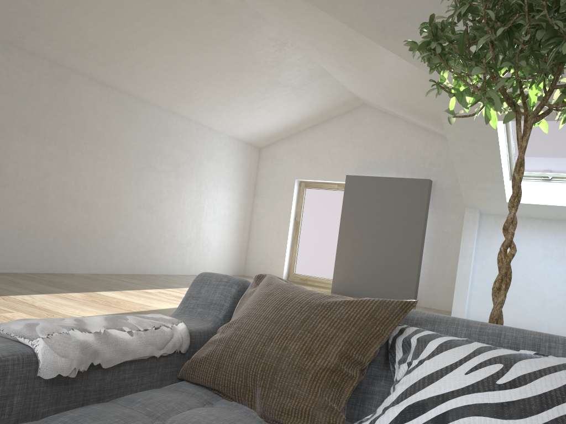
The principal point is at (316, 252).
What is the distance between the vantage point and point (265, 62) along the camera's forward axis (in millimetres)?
7373

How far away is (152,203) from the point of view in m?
8.12

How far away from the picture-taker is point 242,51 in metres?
7.00

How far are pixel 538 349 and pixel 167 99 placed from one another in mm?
7761

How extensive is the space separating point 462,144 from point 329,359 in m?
5.50

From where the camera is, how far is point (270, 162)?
10457 mm

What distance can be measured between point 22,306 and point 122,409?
3726mm

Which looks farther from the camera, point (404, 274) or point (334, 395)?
point (404, 274)

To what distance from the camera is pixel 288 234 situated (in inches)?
400

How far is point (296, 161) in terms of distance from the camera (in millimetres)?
10161

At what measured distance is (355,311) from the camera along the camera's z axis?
4.00 ft

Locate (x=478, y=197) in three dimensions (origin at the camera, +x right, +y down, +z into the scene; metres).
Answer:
(2.36, -0.80, 7.17)

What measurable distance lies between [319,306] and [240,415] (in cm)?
32

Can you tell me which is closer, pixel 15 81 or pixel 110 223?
pixel 15 81

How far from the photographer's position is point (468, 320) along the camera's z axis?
1.29 metres

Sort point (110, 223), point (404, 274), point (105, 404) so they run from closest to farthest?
point (105, 404), point (110, 223), point (404, 274)

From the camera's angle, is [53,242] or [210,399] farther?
[53,242]

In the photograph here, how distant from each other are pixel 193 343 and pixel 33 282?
16.7 ft

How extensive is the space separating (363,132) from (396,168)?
40.1 inches

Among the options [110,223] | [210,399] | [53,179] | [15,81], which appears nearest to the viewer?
[210,399]

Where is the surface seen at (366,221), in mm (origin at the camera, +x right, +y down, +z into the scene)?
(907, -572, 9039)

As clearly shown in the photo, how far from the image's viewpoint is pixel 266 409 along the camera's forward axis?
115 centimetres

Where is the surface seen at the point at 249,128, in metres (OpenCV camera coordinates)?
(-1.30, -2.41, 9.50)
